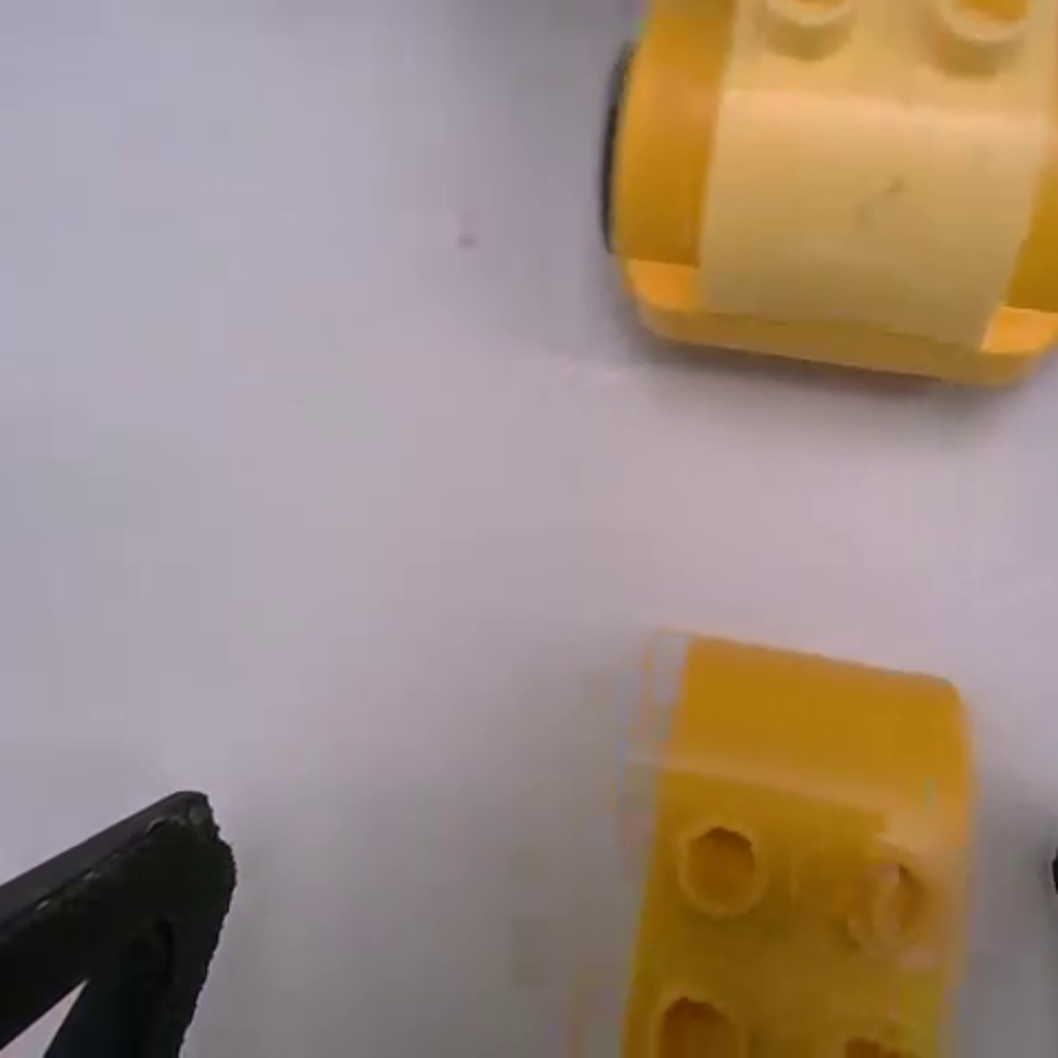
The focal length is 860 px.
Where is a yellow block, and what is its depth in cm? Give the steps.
Location: (794, 884)
Edges: (651, 846), (964, 885)
Apparent size = √((964 - 651)² + (885 - 846)²) = 315 px
Actual size ≈ 3.0 cm
Depth = focal length · actual size / apparent size = 860 · 3.0 / 315 = 8.2 cm
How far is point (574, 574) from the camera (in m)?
0.116
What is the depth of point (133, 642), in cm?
12.0
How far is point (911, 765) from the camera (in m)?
0.087
